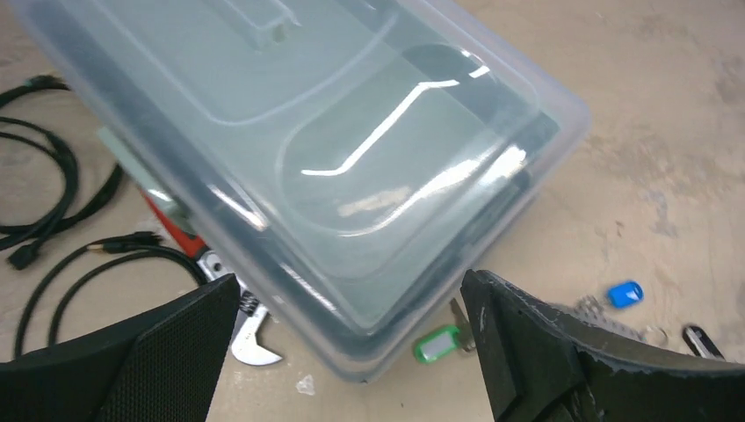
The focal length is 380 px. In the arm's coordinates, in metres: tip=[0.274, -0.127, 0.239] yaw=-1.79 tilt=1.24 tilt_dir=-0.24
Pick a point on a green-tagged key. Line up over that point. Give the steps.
Green-tagged key: pixel (436, 346)
Going straight down, the gripper lands at: (357, 289)
Gap right in the picture ~ 0.077 m
Gap up in the picture ~ -0.011 m
Picture right, in the arm's axes = (cos(yaw), sin(yaw)) = (cos(-1.79), sin(-1.79)) = (-0.217, -0.976)
Picture up, in the arm's axes = (-sin(yaw), cos(yaw)) = (0.976, -0.217)
Move = gap right * picture right + gap up * picture up = 0.077 * (-0.217, -0.976) + (-0.011) * (0.976, -0.217) = (-0.027, -0.073) m
Target = tip + move = (0.274, -0.127) + (-0.027, -0.073) = (0.247, -0.200) m
Distance to move = sqrt((-0.027)**2 + (-0.073)**2) = 0.078 m
Lined up before moving (within 0.02 m)? 0.078 >= 0.02, so no
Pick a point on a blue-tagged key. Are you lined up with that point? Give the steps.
Blue-tagged key: pixel (625, 294)
Going straight down, the gripper lands at: (357, 289)
Gap right in the picture ~ 0.273 m
Gap up in the picture ~ 0.037 m
Picture right, in the arm's axes = (cos(yaw), sin(yaw)) = (cos(-1.79), sin(-1.79)) = (-0.217, -0.976)
Picture up, in the arm's axes = (-sin(yaw), cos(yaw)) = (0.976, -0.217)
Move = gap right * picture right + gap up * picture up = 0.273 * (-0.217, -0.976) + 0.037 * (0.976, -0.217) = (-0.023, -0.274) m
Target = tip + move = (0.274, -0.127) + (-0.023, -0.274) = (0.251, -0.401) m
Distance to move = sqrt((-0.023)**2 + (-0.274)**2) = 0.275 m
Lined up (within 0.02 m)? 0.275 >= 0.02, so no
